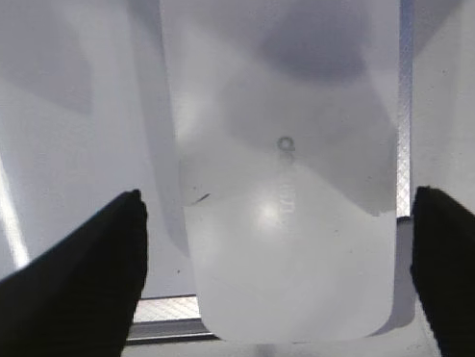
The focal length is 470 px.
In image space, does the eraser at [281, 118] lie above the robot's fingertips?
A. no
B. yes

B

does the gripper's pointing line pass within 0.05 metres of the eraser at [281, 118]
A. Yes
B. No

A

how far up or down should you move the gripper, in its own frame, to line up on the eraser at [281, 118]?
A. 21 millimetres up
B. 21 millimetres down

A

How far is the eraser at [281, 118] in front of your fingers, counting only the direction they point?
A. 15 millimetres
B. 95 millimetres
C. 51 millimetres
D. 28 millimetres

A

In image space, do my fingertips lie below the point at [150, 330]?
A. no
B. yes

A

